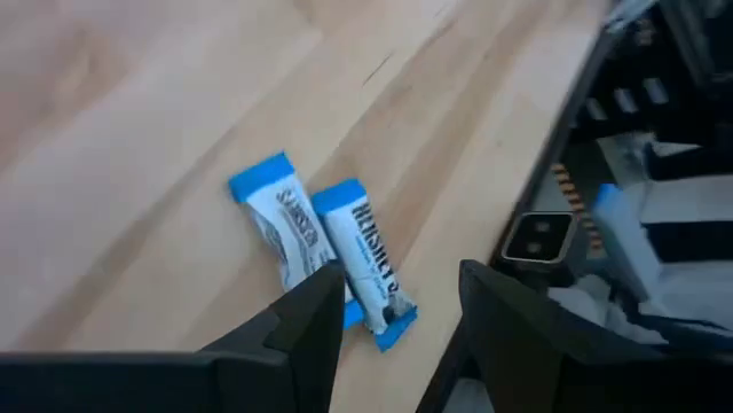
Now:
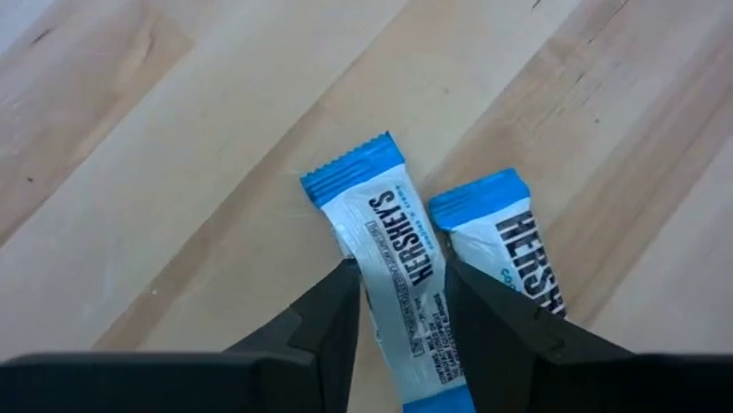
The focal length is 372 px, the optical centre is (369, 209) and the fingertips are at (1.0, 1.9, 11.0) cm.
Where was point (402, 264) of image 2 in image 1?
[302, 235]
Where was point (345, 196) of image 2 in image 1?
[260, 192]
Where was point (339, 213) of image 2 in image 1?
[258, 203]
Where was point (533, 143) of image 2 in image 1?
[366, 162]
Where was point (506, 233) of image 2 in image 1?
[356, 215]
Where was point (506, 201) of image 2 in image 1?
[354, 197]
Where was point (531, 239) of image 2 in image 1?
[369, 218]
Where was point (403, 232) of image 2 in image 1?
[299, 214]
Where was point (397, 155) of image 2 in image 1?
[290, 167]
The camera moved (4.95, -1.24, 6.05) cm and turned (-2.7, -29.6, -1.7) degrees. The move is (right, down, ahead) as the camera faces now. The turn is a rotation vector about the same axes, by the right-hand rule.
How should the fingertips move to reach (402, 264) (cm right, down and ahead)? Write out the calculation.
In image 1: (302, 235)
Lens distortion: small
Corrected for the turn = (302, 235) rotated by (2.7, 29.6, 1.7) degrees = (499, 219)
Disparity in x = 499 - 402 = 97 px
Pixels from centre = 499 - 369 = 130 px
Depth = (focal length × move right - pixels from centre × move ahead) / disparity = (372 × 4.95 - 130 × 6.05) / 97 = (1841.4 - 786.5) / 97 = 1054.9 / 97 = 10.9 cm
Right of the camera = (x - centre x) × depth / focal length = (402 - 369) × 10.9 / 372 = 1.0 cm
Down from the camera = (y - centre y) × depth / focal length = (264 - 209) × 10.9 / 372 = 1.6 cm
From the fingertips = (right, down, depth) - fingertips = (1.0, 1.6, 10.9) - (1.0, 1.9, 11.0) = (0.0, -0.3, -0.1) cm
Between the fingers? yes
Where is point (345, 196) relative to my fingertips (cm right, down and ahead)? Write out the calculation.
In image 1: (260, 192)
Lens distortion: small
Corrected for the turn = (260, 192) rotated by (2.7, 29.6, 1.7) degrees = (458, 174)
Disparity in x = 458 - 345 = 113 px
Pixels from centre = 458 - 369 = 89 px
Depth = (focal length × move right - pixels from centre × move ahead) / disparity = (372 × 4.95 - 89 × 6.05) / 113 = (1841.4 - 538.45) / 113 = 1302.95 / 113 = 11.5 cm
Right of the camera = (x - centre x) × depth / focal length = (345 - 369) × 11.5 / 372 = -0.7 cm
Down from the camera = (y - centre y) × depth / focal length = (196 - 209) × 11.5 / 372 = -0.4 cm
From the fingertips = (right, down, depth) - fingertips = (-0.7, -0.4, 11.5) - (1.0, 1.9, 11.0) = (-1.7, -2.3, 0.5) cm
Between the fingers? no
